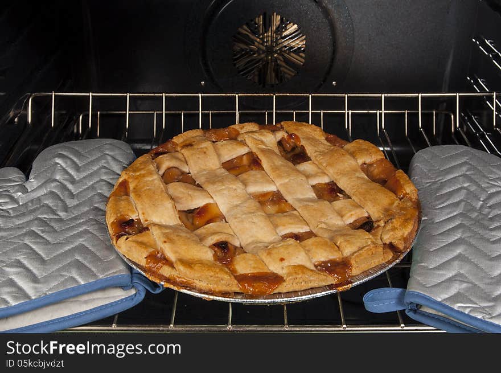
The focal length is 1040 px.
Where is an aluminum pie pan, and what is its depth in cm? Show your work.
Position in the image: (282, 295)
Edges: (127, 263), (410, 250)
Size in the image = sqrt((410 - 127)^2 + (263 - 250)^2) = 283 px
Physical size ≈ 20.6 cm
Distance = focal length * physical size / size in the image = 1040 * 20.6 / 283 = 75.7 cm
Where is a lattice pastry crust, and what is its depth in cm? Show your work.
Position in the image: (261, 210)
Edges: (106, 213), (418, 206)
Size in the image = sqrt((418 - 106)^2 + (213 - 206)^2) = 312 px
Physical size ≈ 24.9 cm
Distance = focal length * physical size / size in the image = 1040 * 24.9 / 312 = 83.0 cm
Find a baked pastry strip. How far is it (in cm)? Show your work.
Position in the image: (309, 201)
Edges: (245, 139), (381, 251)
Size in the image = sqrt((381 - 245)^2 + (251 - 139)^2) = 176 px
Physical size ≈ 14.2 cm
Distance = focal length * physical size / size in the image = 1040 * 14.2 / 176 = 83.9 cm
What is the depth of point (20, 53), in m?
0.989
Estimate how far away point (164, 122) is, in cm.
110.9
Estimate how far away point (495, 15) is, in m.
1.009
